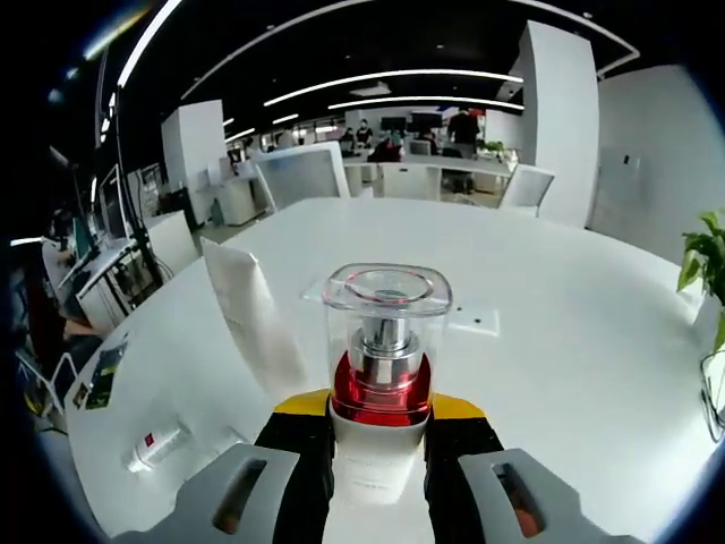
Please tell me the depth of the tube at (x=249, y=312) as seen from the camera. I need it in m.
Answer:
0.092 metres
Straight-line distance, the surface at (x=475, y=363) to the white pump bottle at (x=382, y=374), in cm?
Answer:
21.0 centimetres
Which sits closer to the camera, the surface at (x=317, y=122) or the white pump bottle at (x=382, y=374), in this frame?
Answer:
The white pump bottle at (x=382, y=374)
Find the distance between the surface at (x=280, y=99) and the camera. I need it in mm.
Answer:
3888 millimetres
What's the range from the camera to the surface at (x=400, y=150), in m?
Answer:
2.053 metres
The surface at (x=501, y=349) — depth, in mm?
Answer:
254 millimetres
